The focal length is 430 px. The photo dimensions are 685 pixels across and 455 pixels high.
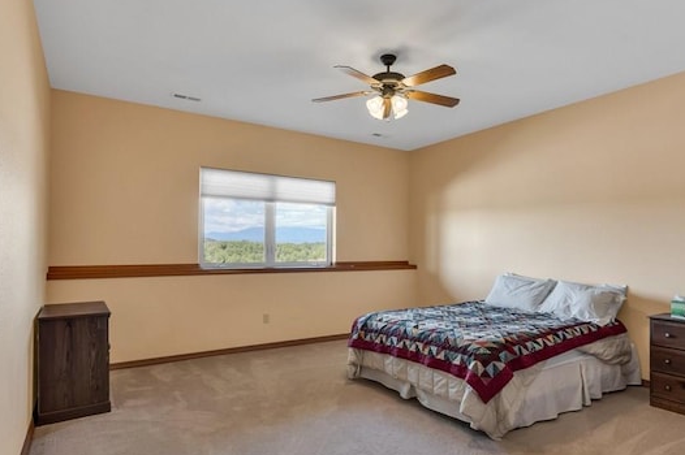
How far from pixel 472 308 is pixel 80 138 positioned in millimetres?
4310

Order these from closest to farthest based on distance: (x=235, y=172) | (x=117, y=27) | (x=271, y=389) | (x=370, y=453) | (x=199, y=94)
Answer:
(x=370, y=453), (x=117, y=27), (x=271, y=389), (x=199, y=94), (x=235, y=172)

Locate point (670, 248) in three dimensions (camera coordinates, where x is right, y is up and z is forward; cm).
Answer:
(286, -19, 358)

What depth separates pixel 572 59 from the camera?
133 inches

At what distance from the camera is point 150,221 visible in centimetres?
475

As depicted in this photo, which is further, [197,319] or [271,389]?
[197,319]

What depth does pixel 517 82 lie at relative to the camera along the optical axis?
3.87m

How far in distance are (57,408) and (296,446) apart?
1.81 metres

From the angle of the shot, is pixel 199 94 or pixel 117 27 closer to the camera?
pixel 117 27

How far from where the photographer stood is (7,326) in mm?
2060

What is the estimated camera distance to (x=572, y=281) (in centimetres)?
432

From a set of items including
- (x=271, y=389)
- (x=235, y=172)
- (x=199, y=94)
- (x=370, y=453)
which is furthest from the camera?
(x=235, y=172)

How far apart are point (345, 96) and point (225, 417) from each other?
2.58m

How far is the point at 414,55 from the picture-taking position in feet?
11.1

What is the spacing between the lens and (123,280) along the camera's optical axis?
4516mm

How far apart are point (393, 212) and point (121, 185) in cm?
362

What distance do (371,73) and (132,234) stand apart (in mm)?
2984

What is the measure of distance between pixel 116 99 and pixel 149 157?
0.64 m

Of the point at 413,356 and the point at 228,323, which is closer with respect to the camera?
the point at 413,356

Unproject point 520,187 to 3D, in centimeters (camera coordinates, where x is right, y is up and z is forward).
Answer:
(209, 46, 493)

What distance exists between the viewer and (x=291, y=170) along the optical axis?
5.62 meters

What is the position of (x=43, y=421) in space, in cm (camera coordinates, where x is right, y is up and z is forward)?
(-208, -136, 308)

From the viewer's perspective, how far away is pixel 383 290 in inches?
245
